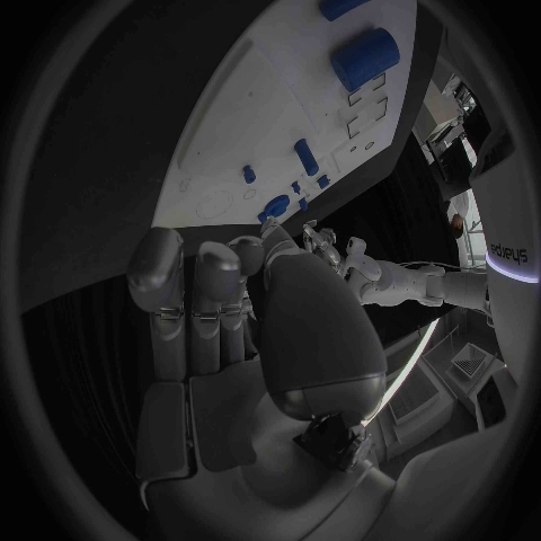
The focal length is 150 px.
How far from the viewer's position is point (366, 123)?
152 millimetres

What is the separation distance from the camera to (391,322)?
1377 millimetres

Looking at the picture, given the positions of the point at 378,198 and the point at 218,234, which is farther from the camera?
the point at 378,198

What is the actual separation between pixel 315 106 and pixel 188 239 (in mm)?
276

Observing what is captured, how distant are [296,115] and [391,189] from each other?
1.648 m

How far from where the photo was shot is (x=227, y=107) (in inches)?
3.44

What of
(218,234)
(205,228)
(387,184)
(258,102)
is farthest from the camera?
(387,184)

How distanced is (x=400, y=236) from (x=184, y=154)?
5.925 ft

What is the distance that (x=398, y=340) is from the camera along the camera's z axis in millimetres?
1448

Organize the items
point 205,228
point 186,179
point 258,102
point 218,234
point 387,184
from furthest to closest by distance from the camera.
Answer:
point 387,184 → point 218,234 → point 205,228 → point 186,179 → point 258,102

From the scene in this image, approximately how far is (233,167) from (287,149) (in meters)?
0.070

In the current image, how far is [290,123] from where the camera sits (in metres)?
0.128

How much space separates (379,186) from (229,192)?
65.31 inches

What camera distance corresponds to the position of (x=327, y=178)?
297 mm

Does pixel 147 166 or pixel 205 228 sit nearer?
pixel 147 166

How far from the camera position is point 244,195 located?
0.241m

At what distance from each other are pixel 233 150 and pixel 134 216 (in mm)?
144

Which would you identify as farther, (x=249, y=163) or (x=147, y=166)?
(x=249, y=163)

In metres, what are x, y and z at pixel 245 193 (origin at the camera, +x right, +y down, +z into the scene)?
(-0.036, -0.102, 0.237)

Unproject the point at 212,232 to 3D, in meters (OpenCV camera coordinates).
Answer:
(-0.117, -0.064, 0.309)

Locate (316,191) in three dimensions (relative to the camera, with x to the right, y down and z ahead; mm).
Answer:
(132, -170, 373)

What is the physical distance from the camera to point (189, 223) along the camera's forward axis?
0.228 meters

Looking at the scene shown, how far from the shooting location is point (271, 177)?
0.674 feet
